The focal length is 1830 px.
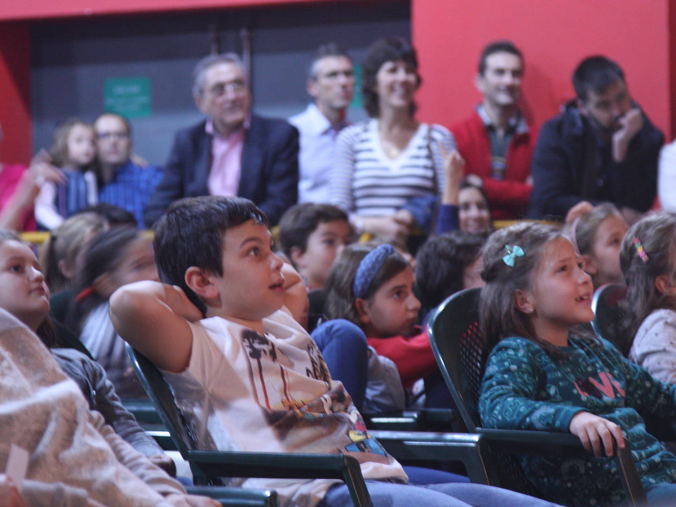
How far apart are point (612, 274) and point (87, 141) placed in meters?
5.15

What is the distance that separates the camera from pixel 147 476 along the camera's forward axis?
3090mm

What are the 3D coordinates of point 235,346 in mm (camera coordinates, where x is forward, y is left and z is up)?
(3676, 206, -187)

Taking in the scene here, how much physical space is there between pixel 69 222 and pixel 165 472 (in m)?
4.22

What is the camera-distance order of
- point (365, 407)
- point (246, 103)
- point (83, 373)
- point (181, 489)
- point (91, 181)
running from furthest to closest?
point (91, 181), point (246, 103), point (365, 407), point (83, 373), point (181, 489)

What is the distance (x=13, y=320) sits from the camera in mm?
3196

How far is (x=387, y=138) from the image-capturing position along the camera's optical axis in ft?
28.4

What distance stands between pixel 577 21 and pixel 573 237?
423cm

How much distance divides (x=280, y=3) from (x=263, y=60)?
84 cm

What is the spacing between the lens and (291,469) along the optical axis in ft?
10.2

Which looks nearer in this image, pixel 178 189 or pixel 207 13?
pixel 178 189

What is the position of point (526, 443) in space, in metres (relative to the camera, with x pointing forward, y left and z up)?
(3.75, -0.39, -0.39)

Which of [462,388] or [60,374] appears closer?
[60,374]

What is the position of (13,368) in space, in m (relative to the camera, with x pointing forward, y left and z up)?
(2.99, 0.53, -0.19)

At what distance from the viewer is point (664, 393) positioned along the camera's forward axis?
450 centimetres

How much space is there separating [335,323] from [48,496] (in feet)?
6.69

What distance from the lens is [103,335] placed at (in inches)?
215

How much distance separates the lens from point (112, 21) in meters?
13.1

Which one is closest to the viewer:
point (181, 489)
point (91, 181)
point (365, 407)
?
point (181, 489)

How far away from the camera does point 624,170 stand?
29.2ft

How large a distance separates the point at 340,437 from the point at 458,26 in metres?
7.48

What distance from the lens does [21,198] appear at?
29.7 ft

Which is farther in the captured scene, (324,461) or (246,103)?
(246,103)
